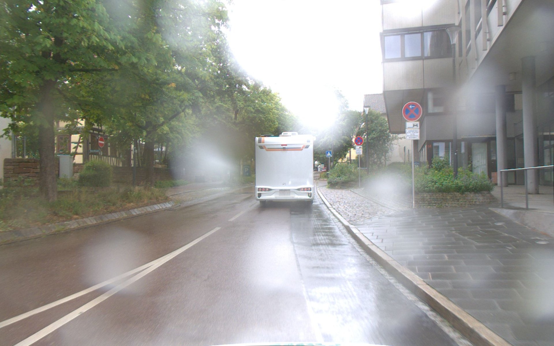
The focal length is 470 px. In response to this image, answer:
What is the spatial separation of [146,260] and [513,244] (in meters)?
6.12

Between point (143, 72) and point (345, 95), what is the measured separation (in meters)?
49.6

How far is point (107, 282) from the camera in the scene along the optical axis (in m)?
5.89

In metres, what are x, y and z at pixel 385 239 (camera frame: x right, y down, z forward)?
(2.03, 1.29, 9.08)

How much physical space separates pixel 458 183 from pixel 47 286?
12.1 m

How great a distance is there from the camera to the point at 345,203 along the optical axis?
17.8 m

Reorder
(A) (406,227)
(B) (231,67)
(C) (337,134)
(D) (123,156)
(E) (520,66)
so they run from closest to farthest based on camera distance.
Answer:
1. (A) (406,227)
2. (E) (520,66)
3. (B) (231,67)
4. (D) (123,156)
5. (C) (337,134)

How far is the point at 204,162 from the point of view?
173ft

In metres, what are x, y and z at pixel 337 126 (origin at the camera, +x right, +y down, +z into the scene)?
(6.99, -5.21, 57.94)

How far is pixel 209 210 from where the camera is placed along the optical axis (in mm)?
16256

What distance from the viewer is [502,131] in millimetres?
21869

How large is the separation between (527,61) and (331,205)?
347 inches

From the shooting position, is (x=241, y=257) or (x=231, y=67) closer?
(x=241, y=257)

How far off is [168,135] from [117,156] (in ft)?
25.4

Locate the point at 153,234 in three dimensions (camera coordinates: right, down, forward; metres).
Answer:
(-2.88, 1.38, 10.47)

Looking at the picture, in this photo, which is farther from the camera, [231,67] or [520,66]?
[231,67]

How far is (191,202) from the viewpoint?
65.6 feet

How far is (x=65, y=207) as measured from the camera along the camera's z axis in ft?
43.5

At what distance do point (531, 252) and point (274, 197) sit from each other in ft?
35.5

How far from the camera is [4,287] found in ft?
19.2

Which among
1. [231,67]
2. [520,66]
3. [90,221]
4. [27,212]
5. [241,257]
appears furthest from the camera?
[231,67]

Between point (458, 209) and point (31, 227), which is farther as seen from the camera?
point (458, 209)

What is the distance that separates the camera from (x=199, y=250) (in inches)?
331
